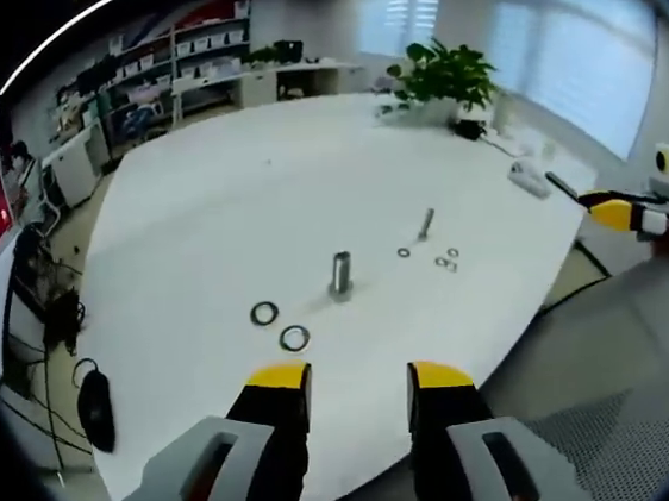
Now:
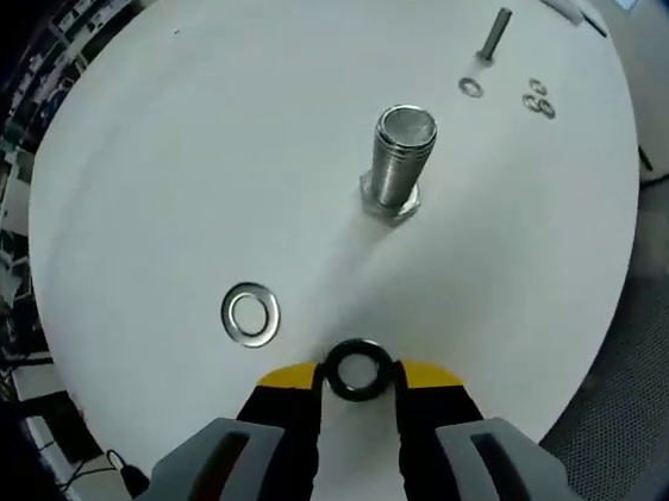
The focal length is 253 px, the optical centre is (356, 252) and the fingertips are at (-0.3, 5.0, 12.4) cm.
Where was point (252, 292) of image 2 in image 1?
[269, 306]
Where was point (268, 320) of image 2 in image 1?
[273, 319]
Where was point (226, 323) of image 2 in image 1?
[251, 314]
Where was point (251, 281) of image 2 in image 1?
[270, 302]
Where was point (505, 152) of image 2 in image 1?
[408, 285]
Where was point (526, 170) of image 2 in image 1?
[418, 295]
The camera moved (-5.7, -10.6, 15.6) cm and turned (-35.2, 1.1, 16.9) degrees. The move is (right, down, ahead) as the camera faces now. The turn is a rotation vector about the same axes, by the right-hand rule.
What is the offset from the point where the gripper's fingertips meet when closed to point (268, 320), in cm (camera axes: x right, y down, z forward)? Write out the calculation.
Same point in image 1: (273, 319)
Lens distortion: too large to triangulate
Depth by eye: about 13.0 cm
Right of the camera: about -4.9 cm
Down from the camera: about 3.8 cm
Offset = (right, down, depth) - fingertips = (-4.9, 3.8, 13.0) - (-0.3, 5.0, 12.4) = (-4.6, -1.2, 0.6) cm
Between the fingers? maybe
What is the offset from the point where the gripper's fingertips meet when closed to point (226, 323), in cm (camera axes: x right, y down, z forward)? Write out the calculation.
Same point in image 1: (251, 314)
Lens distortion: large, but it mostly cancels out here
With the camera's turn undone = (251, 314) rotated by (35.2, -1.1, -16.9) degrees = (244, 186)
Parallax in y = 186 - 323 = -137 px
Pixels from centre = 186 - 252 = -66 px
Depth = (focal length * move down - pixels from centre * move ahead) / parallax = (253 * (-10.6) - (-66) * 15.6) / (-137) = (-2681.8 - (-1029.6)) / (-137) = -1652.2 / (-137) = 12.1 cm
Right of the camera: about -7.1 cm
Down from the camera: about 3.8 cm
Offset = (right, down, depth) - fingertips = (-7.1, 3.8, 12.1) - (-0.3, 5.0, 12.4) = (-6.8, -1.2, -0.3) cm
Between the fingers? no
